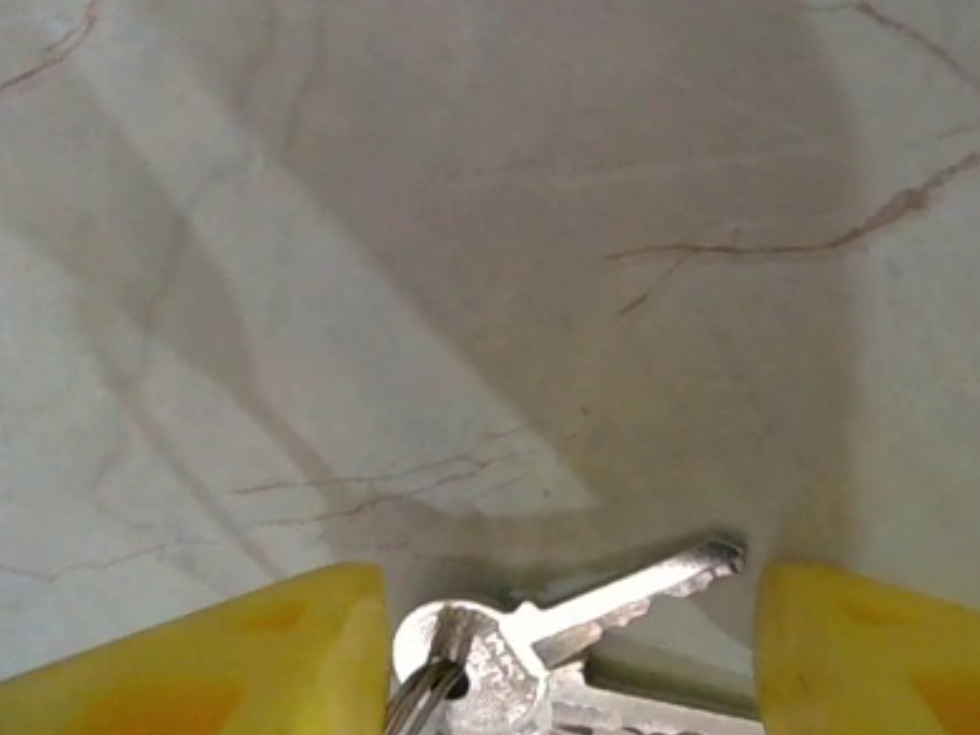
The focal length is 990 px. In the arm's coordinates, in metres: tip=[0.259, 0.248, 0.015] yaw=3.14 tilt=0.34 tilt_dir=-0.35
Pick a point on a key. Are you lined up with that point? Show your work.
Key: pixel (605, 600)
Going straight down, the gripper lands at: (583, 585)
Gap right in the picture ≈ 0.003 m
Gap up in the picture ≈ -0.001 m
Picture right, in the arm's axes = (cos(yaw), sin(yaw)) = (cos(3.14), sin(3.14)) = (-1.000, 0.002)
Picture up, in the arm's axes = (-sin(yaw), cos(yaw)) = (-0.002, -1.000)
Move = gap right × picture right + gap up × picture up = 0.003 × (-1.000, 0.002) + (-0.001) × (-0.002, -1.000) = (-0.003, 0.001) m
Goal = tip + move = (0.259, 0.248) + (-0.003, 0.001) = (0.256, 0.249) m
Length of the move = √((-0.003)² + 0.001²) = 0.003 m
Lined up (within 0.02 m)? 0.003 < 0.02, so yes
